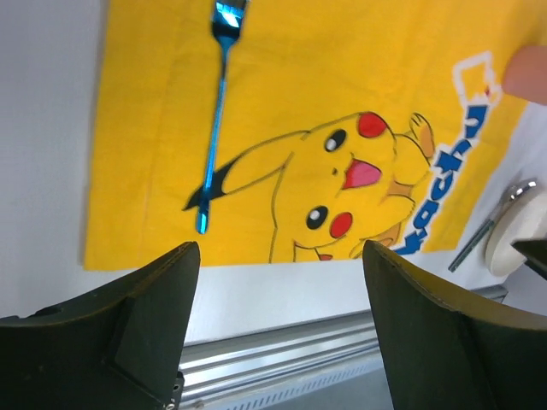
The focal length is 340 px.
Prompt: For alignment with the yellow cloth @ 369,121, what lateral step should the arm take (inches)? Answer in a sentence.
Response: The left/right gap between the gripper fingers and the yellow cloth @ 369,121 measures 3.6 in right.

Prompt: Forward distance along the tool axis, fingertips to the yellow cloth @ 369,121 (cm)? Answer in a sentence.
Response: To be level with the yellow cloth @ 369,121, the gripper must still advance 20.7 cm.

